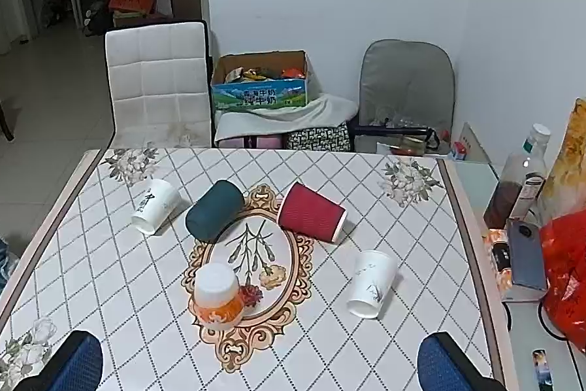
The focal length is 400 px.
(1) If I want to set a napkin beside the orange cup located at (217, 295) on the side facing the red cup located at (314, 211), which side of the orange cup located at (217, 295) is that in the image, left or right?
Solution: right
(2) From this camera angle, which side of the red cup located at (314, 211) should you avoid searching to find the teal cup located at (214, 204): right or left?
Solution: right
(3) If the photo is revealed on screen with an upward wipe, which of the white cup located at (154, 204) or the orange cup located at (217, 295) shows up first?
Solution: the orange cup
